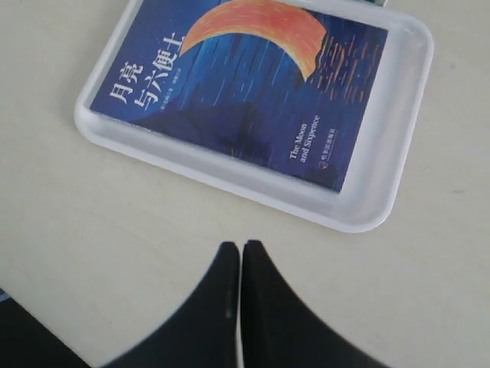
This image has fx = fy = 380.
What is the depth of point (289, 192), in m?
0.290
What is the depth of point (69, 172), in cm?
30.6
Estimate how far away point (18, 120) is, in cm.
32.4
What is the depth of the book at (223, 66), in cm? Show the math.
Real span ≈ 21.5 cm
Endpoints: (125, 35), (365, 112)
Span in the image = √((365 − 125)² + (112 − 35)²) = 252 px
Depth = focal length × real span / span in the image = 380 × 21.5 / 252 = 32.4 cm
